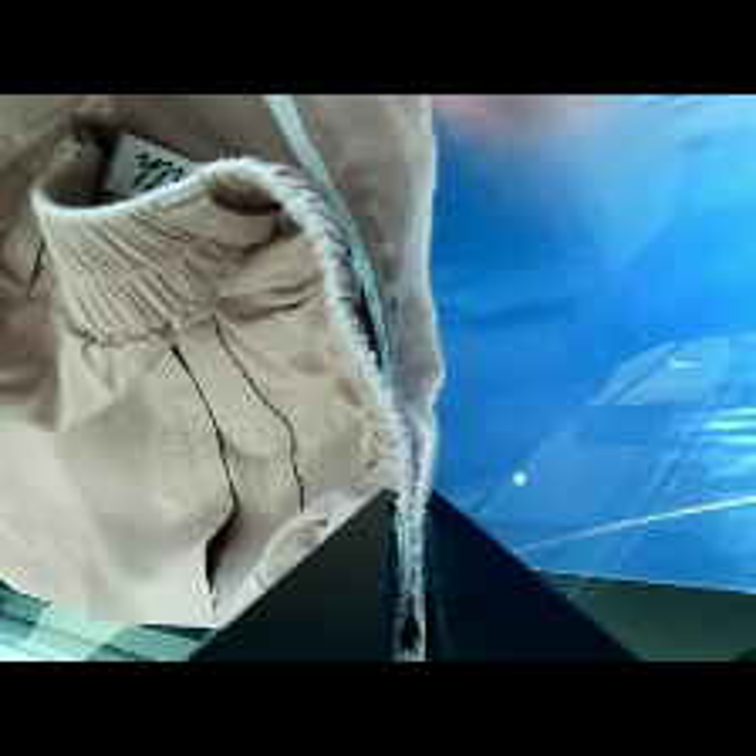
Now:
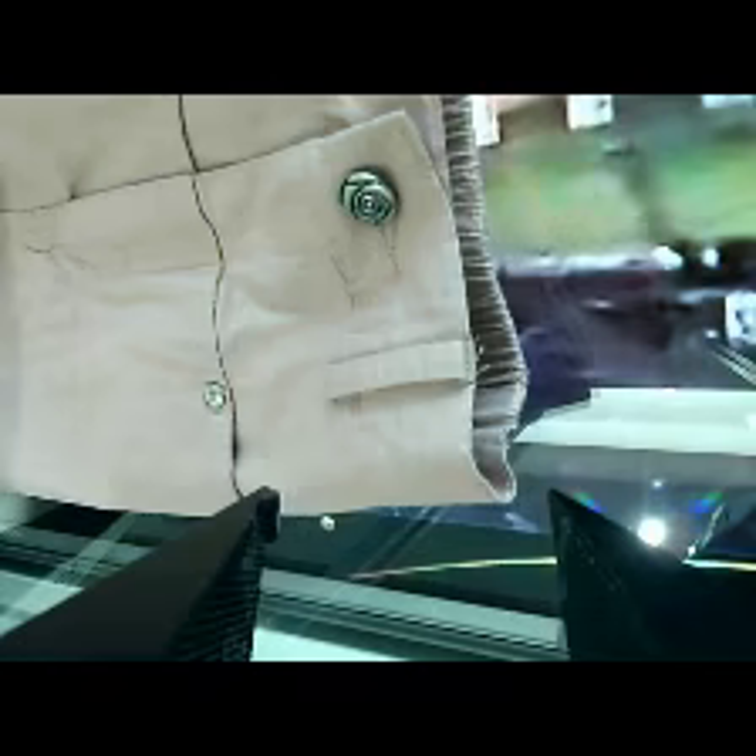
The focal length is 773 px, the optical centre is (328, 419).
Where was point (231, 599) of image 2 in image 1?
on the gripper
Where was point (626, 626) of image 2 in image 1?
on the gripper
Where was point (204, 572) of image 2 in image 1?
on the gripper
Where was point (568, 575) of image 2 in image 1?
on the gripper
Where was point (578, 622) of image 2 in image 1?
on the gripper
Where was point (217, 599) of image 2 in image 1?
on the gripper
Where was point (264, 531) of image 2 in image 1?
on the gripper
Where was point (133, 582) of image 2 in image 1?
on the gripper
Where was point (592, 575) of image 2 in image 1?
on the gripper
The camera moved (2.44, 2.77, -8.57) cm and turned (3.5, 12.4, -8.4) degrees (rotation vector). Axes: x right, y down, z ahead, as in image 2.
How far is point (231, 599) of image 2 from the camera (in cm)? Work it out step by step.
Match in image 1: it moves with the camera, so can't triangulate
Depth by eye ≈ 13.6 cm
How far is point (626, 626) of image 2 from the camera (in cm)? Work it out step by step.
Match in image 1: it moves with the camera, so can't triangulate
Depth by eye ≈ 12.1 cm
